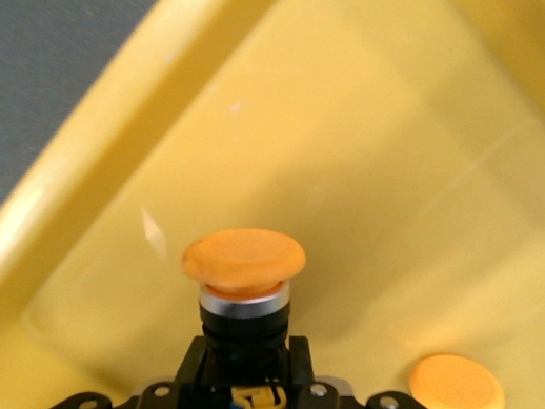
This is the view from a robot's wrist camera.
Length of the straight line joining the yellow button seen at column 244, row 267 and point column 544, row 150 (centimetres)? roughly 14.1 cm
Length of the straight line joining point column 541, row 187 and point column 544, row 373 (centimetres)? roughly 10.1 cm
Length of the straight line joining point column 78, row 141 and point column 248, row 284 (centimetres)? roughly 7.2 cm
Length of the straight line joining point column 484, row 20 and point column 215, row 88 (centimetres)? roughly 10.5 cm
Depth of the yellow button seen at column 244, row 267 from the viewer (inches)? roughly 4.9 in
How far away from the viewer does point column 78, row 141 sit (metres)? roughly 0.131 m
